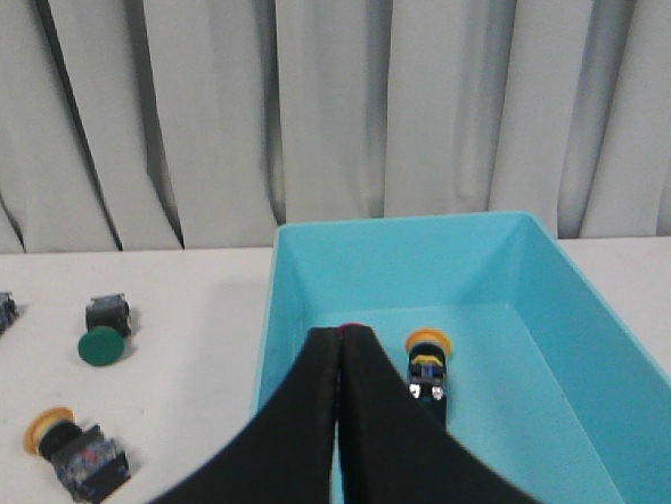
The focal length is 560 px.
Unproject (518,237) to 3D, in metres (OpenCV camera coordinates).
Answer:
(0.173, -0.014, 0.529)

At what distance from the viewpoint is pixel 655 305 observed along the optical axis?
1.867ft

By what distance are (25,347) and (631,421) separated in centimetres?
51.6

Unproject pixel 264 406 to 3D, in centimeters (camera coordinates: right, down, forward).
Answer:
(-1.0, 2.2, 8.3)

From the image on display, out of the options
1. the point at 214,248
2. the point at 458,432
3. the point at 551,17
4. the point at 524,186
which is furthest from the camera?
the point at 214,248

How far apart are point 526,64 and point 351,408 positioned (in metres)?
0.55

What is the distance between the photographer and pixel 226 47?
1.828 feet

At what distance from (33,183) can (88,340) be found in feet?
0.81

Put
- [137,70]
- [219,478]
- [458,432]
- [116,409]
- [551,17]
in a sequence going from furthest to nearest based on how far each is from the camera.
[137,70] → [551,17] → [116,409] → [458,432] → [219,478]

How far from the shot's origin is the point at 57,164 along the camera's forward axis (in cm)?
63.7

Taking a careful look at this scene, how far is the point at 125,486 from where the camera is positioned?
1.335 feet

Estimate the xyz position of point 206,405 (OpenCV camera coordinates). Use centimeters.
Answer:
(-10.7, 12.7, 47.5)

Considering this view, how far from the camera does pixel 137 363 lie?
0.52 m

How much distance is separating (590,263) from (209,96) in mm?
459

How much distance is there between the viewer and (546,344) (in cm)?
48.7

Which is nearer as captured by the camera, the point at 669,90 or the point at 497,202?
the point at 669,90

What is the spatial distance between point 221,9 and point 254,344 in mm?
325

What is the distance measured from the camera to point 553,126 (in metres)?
0.59

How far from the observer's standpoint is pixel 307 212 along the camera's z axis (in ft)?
2.20

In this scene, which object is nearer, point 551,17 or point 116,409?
point 116,409

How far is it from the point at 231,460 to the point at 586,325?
0.40m

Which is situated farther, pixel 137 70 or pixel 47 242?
pixel 47 242

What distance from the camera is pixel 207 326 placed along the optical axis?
56.9 cm
